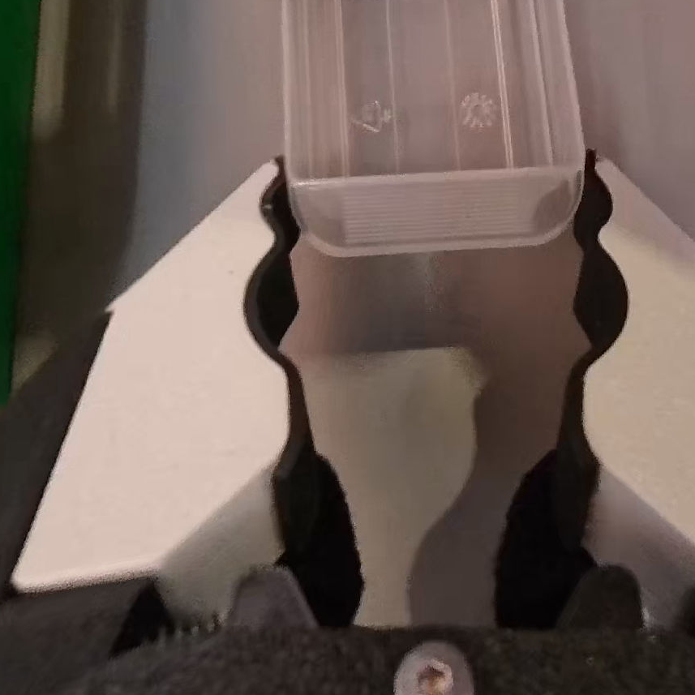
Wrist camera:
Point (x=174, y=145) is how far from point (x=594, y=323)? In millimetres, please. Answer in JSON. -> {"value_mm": 126}
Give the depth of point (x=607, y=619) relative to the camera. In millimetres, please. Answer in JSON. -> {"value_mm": 59}
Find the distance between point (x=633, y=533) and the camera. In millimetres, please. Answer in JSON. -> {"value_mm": 69}
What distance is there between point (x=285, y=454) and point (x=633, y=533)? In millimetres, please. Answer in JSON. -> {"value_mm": 38}
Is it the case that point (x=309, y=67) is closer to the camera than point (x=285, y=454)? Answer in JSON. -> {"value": false}
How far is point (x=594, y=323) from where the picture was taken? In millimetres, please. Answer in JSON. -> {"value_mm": 106}
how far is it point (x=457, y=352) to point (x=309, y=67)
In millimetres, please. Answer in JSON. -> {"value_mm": 78}
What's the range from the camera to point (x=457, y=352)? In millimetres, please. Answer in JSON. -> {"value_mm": 166}
